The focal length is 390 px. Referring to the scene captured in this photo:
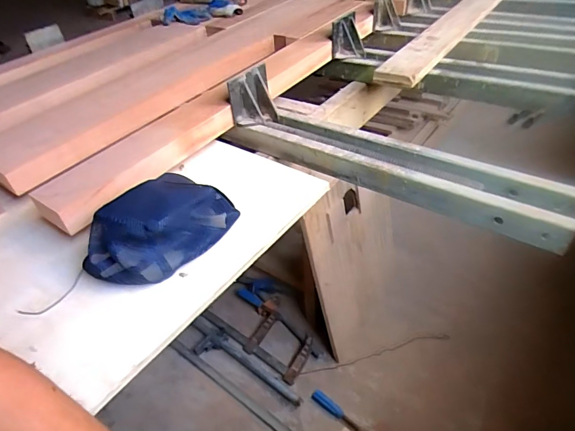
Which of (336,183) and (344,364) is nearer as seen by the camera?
(336,183)

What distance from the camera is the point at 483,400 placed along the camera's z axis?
1.15 m

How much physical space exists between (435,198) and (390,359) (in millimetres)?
807

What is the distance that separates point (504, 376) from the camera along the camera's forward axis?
120.1cm

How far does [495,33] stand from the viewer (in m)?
1.02

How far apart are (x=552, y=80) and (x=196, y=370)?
121.4cm

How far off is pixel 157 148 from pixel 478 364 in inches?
45.42

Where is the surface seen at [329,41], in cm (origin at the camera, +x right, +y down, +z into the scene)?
(10.6, -44.5, 99.7)

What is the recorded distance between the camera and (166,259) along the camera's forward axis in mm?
536

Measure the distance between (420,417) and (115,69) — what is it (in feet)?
4.29

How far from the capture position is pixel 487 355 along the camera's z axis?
4.138 feet

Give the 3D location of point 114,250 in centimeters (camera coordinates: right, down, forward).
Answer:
(-23.5, 4.7, 51.3)

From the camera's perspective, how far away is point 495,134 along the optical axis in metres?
2.24

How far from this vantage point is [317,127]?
772mm

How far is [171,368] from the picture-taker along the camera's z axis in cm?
124.9

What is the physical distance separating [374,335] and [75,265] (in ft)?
3.31

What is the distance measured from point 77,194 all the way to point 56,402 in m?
0.36

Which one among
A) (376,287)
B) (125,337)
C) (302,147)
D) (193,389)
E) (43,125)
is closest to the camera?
(125,337)

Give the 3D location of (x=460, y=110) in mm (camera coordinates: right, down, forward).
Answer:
(866, -529, 2001)

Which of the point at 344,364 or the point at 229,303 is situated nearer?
the point at 344,364

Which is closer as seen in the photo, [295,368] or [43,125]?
[43,125]

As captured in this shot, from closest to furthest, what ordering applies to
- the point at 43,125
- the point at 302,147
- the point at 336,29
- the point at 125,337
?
the point at 125,337 → the point at 302,147 → the point at 43,125 → the point at 336,29

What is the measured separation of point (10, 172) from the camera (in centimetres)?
65.2
